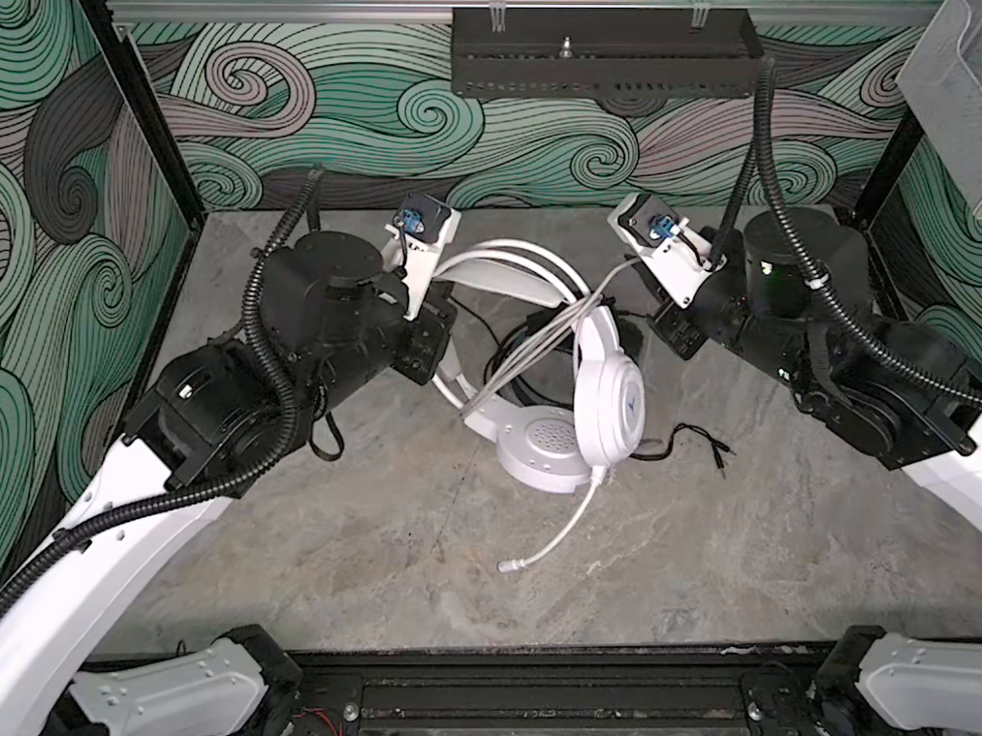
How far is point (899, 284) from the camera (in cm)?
121.0
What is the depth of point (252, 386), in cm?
42.6
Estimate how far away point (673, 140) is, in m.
1.193
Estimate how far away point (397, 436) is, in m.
0.969
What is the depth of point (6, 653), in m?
0.375
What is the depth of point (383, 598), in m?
0.830
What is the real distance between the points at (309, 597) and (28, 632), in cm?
49.1
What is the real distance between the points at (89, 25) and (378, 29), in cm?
39.5
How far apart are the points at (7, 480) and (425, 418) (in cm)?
49.5
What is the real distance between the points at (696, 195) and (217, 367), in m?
1.007
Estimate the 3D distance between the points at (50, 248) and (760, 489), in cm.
96.2
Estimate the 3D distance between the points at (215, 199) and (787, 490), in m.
1.041
